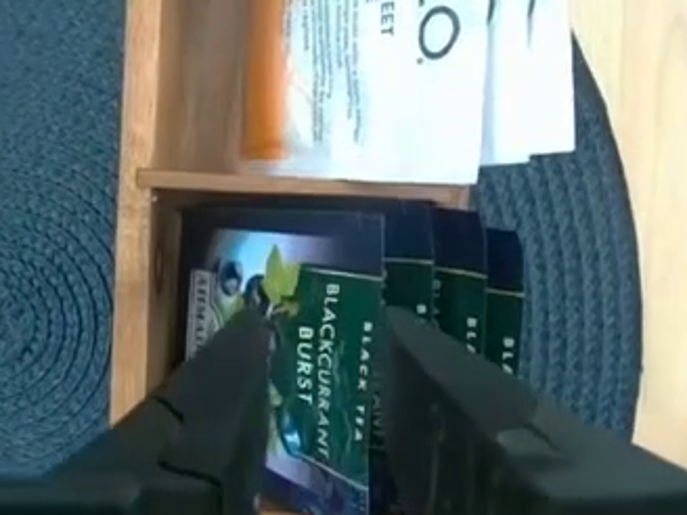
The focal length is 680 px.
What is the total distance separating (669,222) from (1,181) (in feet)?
0.642

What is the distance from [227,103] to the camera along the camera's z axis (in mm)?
184

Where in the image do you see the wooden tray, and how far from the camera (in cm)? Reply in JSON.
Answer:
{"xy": [153, 174], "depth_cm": 14.2}

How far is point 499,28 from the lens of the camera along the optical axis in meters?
0.126

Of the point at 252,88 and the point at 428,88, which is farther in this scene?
the point at 252,88

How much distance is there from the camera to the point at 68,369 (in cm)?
19.1

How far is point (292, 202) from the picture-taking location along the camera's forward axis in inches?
6.04

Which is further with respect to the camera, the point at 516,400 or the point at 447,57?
the point at 447,57

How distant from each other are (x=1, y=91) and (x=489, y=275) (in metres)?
0.146

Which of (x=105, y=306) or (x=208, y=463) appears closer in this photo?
(x=208, y=463)

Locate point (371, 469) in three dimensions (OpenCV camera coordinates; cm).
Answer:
(0.5, 4.0, 13.2)

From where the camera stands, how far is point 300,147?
16.0 cm

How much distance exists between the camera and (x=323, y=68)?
0.154 meters

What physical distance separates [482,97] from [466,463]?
7.7 cm

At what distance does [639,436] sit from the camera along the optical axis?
0.214 m

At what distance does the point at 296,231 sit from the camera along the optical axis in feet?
0.477

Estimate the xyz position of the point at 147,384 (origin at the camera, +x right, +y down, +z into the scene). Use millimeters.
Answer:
(-43, 28, 144)

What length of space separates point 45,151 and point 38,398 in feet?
0.239
